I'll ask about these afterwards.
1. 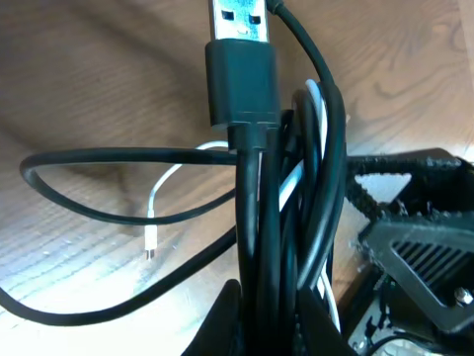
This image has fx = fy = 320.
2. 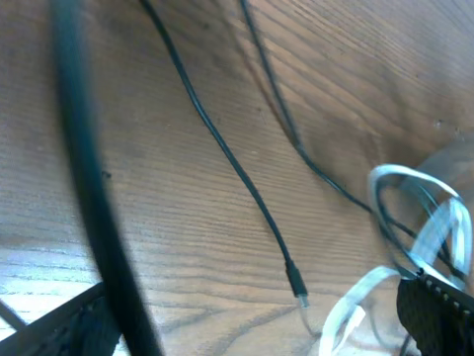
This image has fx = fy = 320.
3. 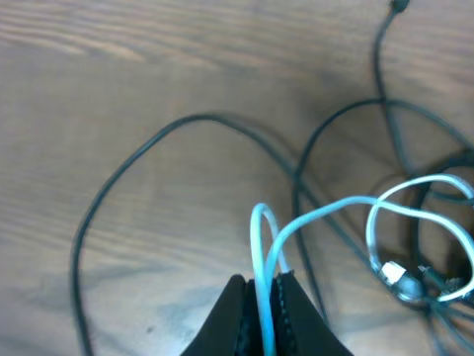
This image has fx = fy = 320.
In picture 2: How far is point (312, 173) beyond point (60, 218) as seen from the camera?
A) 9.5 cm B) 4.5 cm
A
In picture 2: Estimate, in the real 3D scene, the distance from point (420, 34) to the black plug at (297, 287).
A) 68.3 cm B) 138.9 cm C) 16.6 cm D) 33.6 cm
D
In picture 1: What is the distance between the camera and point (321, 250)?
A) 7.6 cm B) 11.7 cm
A
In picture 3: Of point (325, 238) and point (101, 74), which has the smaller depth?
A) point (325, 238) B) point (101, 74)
A
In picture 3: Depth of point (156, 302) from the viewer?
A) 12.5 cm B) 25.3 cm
B
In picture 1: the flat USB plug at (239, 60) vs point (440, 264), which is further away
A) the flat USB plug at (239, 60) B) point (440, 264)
B
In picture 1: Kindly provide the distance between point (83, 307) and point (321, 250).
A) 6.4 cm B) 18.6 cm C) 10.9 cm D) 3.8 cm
B
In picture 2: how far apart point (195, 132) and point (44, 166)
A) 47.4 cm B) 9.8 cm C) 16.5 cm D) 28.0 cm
B
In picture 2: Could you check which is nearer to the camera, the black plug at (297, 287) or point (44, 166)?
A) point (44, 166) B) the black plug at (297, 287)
A
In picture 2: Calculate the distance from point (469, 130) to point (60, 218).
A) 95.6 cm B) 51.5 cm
B
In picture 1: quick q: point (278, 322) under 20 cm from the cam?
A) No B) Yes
B
